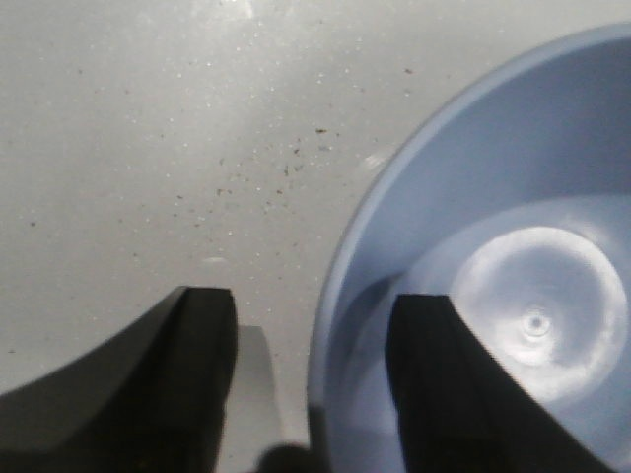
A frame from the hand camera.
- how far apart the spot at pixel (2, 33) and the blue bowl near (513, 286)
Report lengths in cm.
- Roughly 16.6 cm.
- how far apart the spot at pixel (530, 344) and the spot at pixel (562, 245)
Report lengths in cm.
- Roughly 3.1 cm.
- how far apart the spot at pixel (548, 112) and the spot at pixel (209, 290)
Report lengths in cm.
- Roughly 8.6 cm.
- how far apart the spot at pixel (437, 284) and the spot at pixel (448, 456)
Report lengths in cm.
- Roughly 7.2 cm.
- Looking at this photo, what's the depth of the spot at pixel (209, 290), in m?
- It's about 0.109 m away.
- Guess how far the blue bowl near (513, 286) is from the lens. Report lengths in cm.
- About 14.4 cm from the camera.
